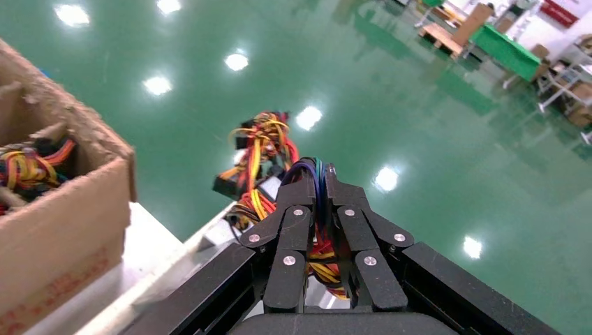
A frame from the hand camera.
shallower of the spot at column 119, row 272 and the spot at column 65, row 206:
the spot at column 65, row 206
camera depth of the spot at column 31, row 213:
27.9 cm
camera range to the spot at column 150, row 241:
55.5 cm
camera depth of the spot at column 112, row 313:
29.9 cm
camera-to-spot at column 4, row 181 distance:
29.0 cm
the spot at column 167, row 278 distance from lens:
34.4 cm
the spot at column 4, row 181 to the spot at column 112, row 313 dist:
16.4 cm
